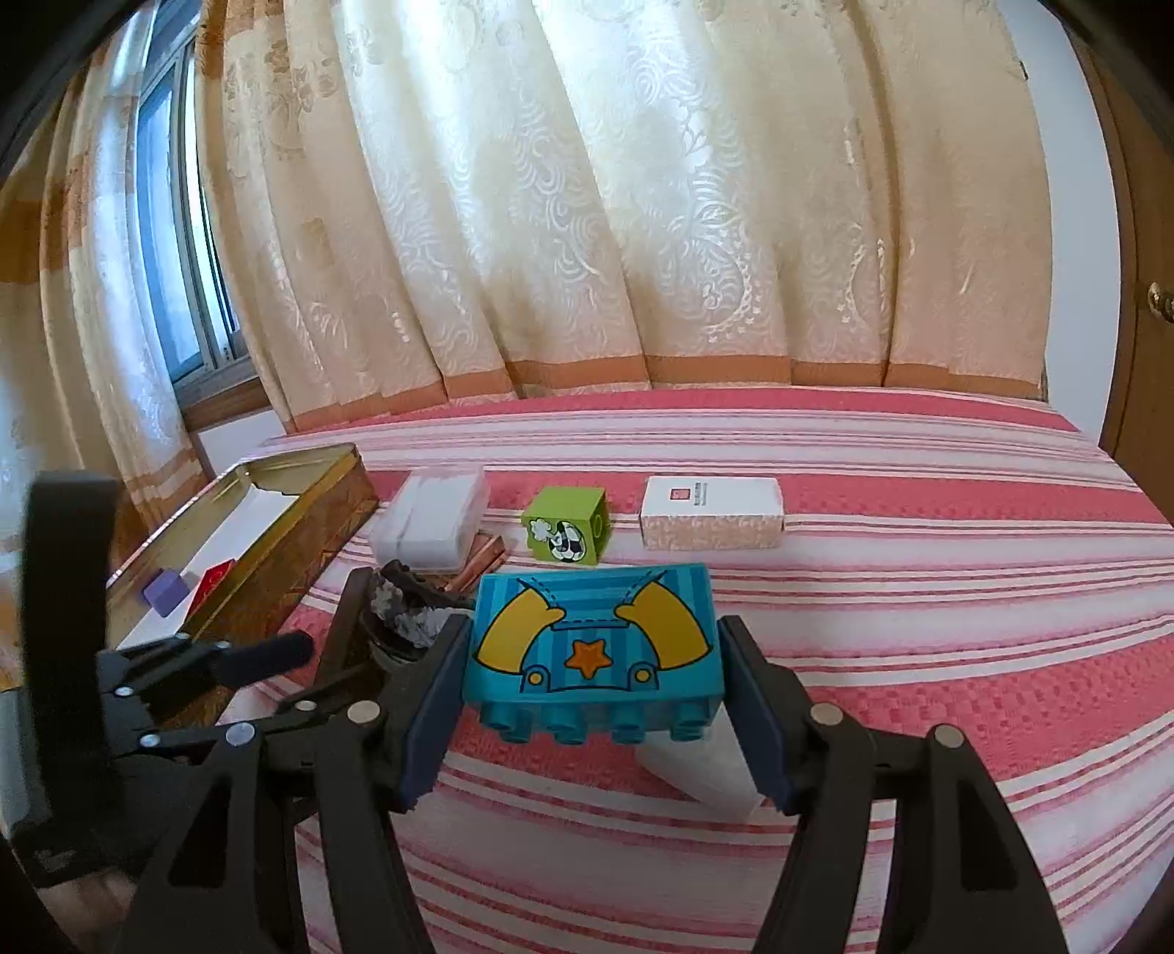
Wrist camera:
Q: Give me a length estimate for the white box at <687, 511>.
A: approx. 3.0 inches
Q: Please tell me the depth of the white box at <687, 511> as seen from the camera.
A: approx. 9.2 inches
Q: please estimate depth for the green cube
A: approx. 9.4 inches
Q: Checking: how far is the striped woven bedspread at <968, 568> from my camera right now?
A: approx. 7.3 inches
